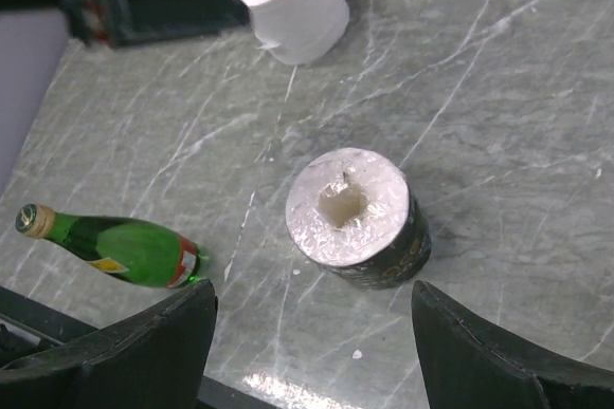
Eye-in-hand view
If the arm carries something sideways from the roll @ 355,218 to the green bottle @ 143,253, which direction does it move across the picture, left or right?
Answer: Left
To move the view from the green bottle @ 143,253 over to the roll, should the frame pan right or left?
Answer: Right
